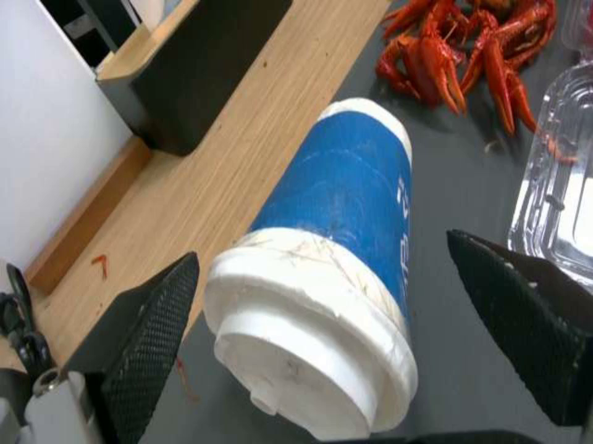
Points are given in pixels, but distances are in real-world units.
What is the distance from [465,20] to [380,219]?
185 mm

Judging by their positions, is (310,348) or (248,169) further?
(248,169)

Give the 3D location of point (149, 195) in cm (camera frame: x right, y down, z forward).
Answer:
(-16.4, -2.4, 33.6)

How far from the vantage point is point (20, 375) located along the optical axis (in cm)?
26.2

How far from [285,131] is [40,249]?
283mm

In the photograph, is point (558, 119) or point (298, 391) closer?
point (298, 391)

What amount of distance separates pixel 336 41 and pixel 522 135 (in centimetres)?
20.4

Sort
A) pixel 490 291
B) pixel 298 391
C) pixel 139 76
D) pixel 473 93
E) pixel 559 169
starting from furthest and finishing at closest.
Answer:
pixel 139 76, pixel 473 93, pixel 559 169, pixel 298 391, pixel 490 291

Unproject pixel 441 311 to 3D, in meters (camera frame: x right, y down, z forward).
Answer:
(0.083, 0.037, 0.170)

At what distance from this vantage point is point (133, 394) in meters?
0.077

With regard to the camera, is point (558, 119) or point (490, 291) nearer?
point (490, 291)

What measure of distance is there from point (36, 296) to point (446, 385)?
40.4cm

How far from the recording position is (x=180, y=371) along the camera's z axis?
0.217m

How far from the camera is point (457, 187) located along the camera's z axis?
0.201 meters

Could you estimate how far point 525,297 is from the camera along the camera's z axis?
0.081 metres

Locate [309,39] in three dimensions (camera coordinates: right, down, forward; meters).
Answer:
(0.016, -0.167, 0.359)

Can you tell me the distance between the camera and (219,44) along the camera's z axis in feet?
1.121

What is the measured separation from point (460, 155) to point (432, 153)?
19 millimetres

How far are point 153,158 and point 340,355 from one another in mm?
342

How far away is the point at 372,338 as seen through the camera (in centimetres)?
9.9

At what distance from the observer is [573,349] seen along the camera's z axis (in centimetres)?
6.8

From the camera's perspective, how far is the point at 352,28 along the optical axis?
33.4cm

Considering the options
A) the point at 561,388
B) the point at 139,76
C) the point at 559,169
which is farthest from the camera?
the point at 139,76
